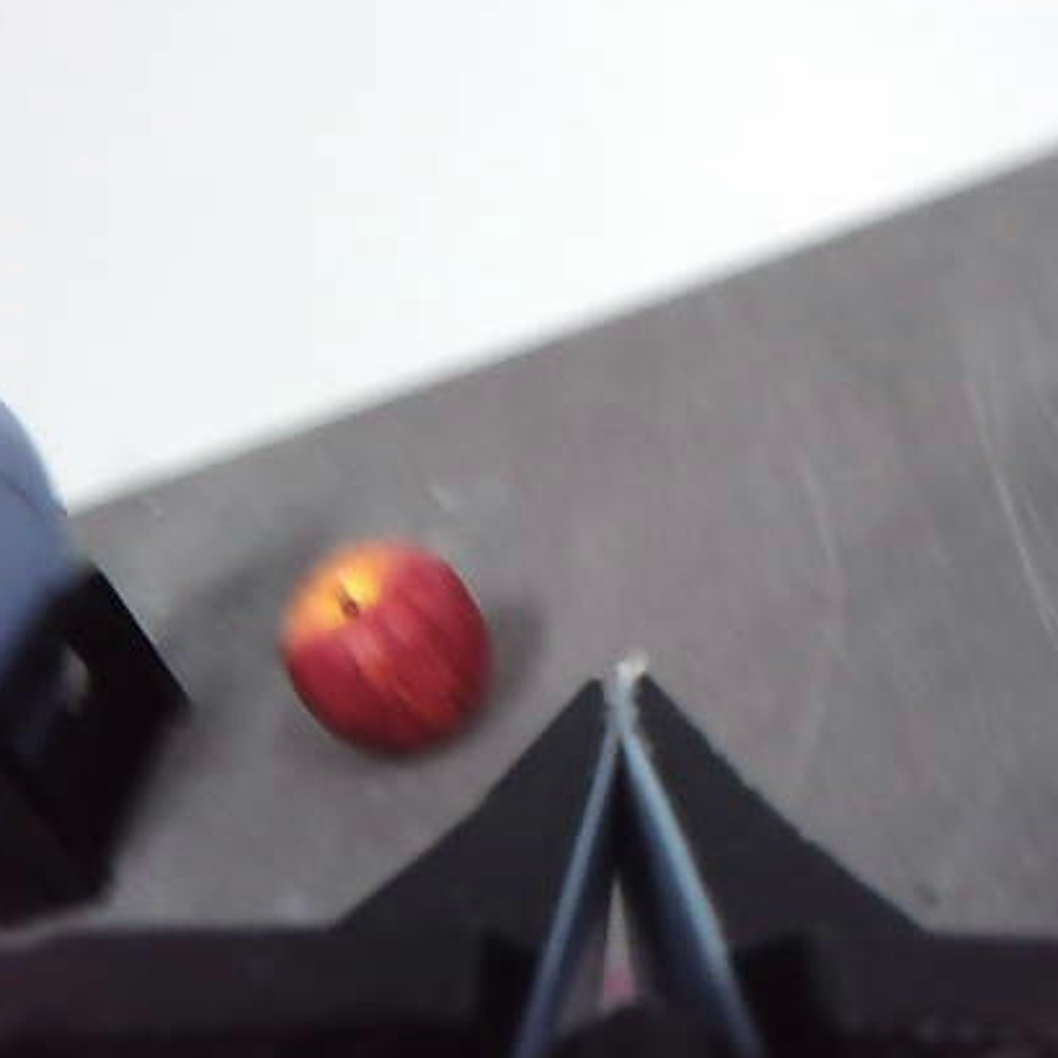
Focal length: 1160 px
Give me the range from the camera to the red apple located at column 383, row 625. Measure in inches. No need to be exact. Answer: Close to 16 in.
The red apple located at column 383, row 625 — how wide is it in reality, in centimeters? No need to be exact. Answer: I'd say 8 cm.
